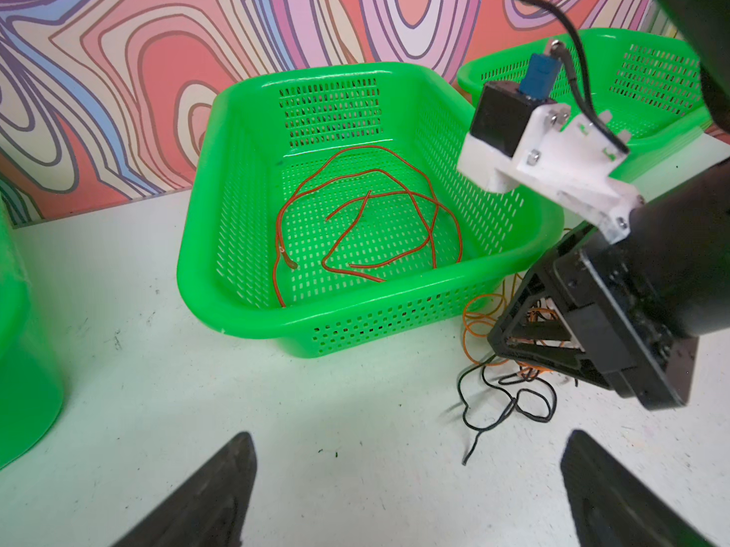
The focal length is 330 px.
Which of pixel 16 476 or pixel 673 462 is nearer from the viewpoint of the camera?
pixel 673 462

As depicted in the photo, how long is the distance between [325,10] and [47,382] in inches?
17.22

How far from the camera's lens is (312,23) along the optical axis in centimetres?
42.1

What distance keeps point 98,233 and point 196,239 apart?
25.9 centimetres

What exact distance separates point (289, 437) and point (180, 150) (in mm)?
387

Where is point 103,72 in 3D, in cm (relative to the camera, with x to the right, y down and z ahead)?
(-28.0, -20.6, 39.8)

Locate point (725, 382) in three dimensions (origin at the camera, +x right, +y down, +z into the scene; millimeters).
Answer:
(278, 79, 224)

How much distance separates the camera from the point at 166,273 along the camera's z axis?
1.194 ft

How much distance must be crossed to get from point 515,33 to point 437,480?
1.920 ft

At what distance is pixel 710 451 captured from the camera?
20.0cm

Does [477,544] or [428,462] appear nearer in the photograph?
[477,544]

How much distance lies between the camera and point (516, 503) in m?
0.200

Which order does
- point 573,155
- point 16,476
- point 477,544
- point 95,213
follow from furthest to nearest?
point 95,213 → point 16,476 → point 477,544 → point 573,155

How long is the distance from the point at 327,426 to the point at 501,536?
0.127 meters

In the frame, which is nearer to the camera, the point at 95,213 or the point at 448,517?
the point at 448,517

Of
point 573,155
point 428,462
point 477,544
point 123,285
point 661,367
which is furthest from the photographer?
point 123,285

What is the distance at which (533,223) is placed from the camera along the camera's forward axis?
0.760 ft

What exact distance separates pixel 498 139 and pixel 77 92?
464mm

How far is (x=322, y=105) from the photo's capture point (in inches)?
17.91

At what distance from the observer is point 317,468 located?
0.230 meters

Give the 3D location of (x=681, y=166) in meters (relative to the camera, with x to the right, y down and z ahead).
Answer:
(0.432, -0.137, 0.398)

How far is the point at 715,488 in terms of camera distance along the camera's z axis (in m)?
0.187

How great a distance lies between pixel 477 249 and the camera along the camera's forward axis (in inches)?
12.94
